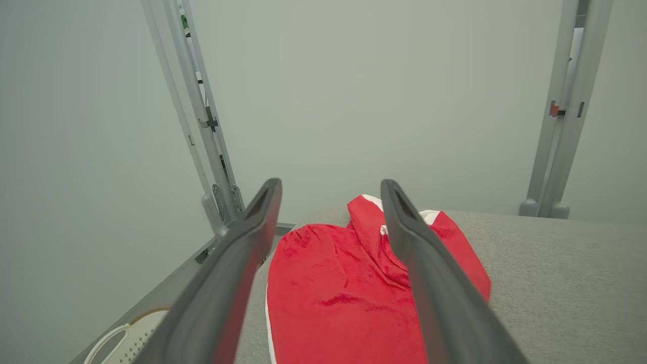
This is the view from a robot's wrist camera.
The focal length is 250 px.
### i need the depth for the garment at pixel 338,293
A: 0.168 m
B: 0.293 m
C: 0.055 m
D: 0.096 m
B

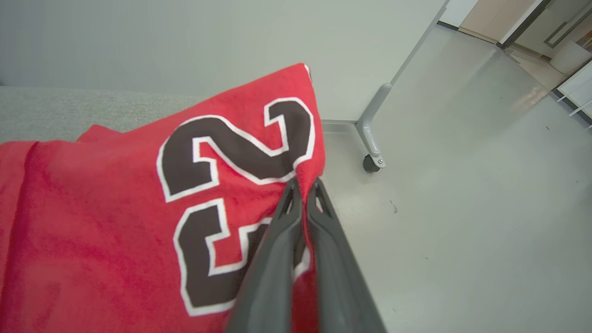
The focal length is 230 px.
### i need the depth for the floor at pixel 463,207
A: 0.727 m
B: 0.256 m
C: 0.363 m
D: 0.513 m
A

